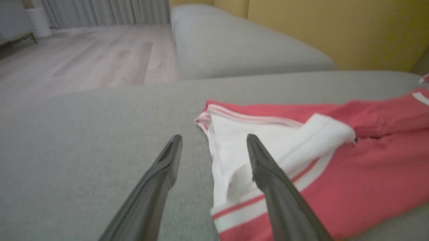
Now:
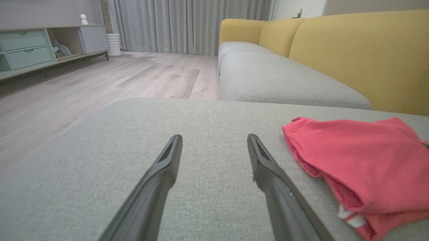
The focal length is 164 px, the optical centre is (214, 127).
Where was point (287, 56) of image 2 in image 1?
[246, 17]
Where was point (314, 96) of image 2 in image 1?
[280, 61]
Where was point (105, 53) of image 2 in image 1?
[30, 34]
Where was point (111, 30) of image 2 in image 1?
[31, 4]
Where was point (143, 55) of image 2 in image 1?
[81, 32]
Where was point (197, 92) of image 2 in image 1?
[153, 69]
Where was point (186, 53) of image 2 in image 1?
[133, 22]
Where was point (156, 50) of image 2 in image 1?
[96, 23]
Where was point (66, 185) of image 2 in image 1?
out of view
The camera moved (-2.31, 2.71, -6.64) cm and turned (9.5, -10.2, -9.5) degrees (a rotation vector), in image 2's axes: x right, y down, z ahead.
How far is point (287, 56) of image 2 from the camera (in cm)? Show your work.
Same point in image 1: (246, 17)
Lens distortion: small
Without the rotation = (246, 17) rotated by (-9.5, 10.2, 9.5) degrees = (289, 56)
Shift in x = 289 - 287 = 2 px, too small to triangulate
Depth by eye ≈ 152.5 cm
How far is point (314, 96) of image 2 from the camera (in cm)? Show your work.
Same point in image 1: (280, 61)
Lens distortion: small
Without the rotation = (280, 61) rotated by (-9.5, 10.2, 9.5) degrees = (321, 101)
Shift in x = 321 - 314 = 7 px, too small to triangulate
Depth by eye ≈ 58.7 cm
